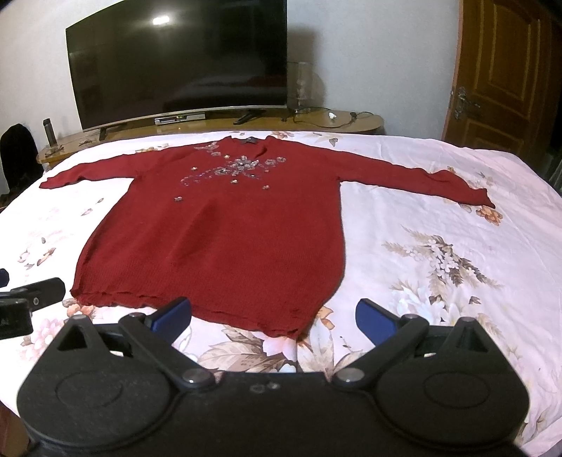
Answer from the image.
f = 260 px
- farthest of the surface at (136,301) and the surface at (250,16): the surface at (250,16)
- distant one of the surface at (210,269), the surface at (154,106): the surface at (154,106)
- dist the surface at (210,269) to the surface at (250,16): 108.6 cm
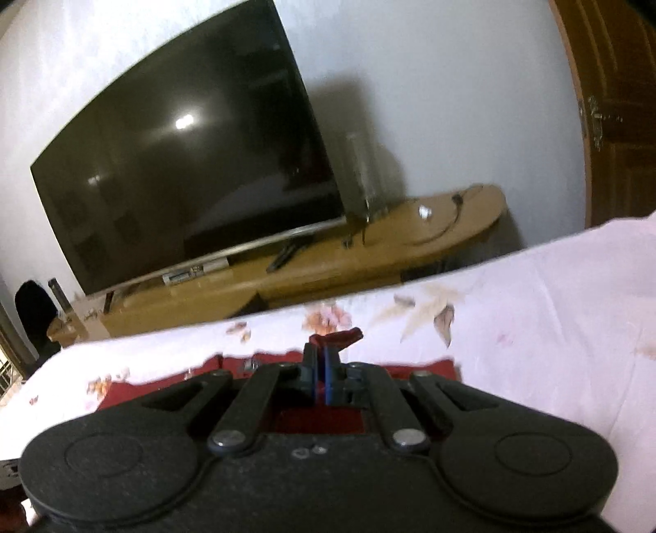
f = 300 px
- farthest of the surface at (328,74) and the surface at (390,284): the surface at (328,74)
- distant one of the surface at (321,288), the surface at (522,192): the surface at (522,192)
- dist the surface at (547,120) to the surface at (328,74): 80.8 cm
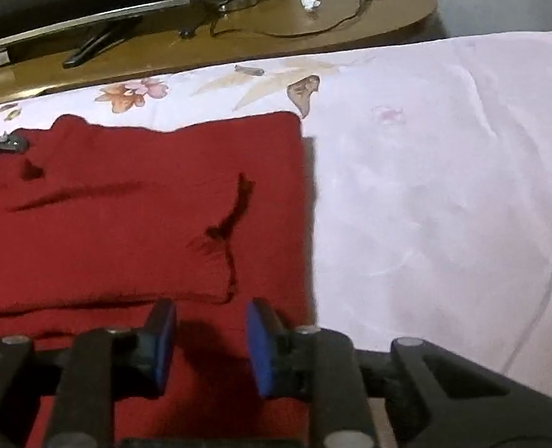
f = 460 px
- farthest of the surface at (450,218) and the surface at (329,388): the surface at (450,218)
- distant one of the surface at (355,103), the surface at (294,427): the surface at (355,103)
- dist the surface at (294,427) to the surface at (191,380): 4.0 cm
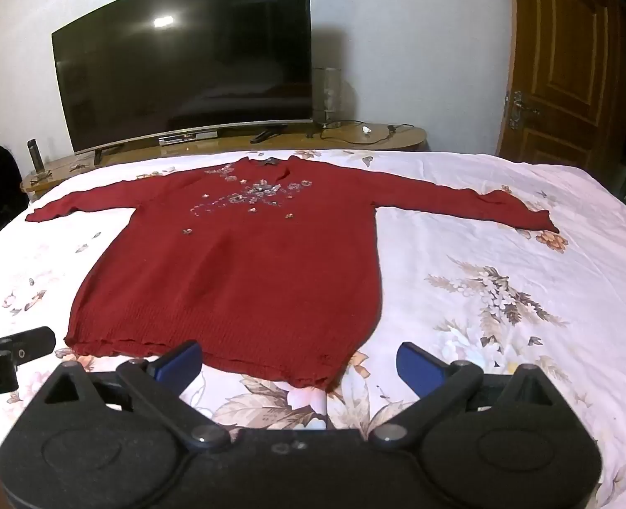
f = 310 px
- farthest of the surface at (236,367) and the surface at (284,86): the surface at (284,86)
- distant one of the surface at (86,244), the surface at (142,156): the surface at (142,156)
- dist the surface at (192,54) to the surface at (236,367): 118.3 cm
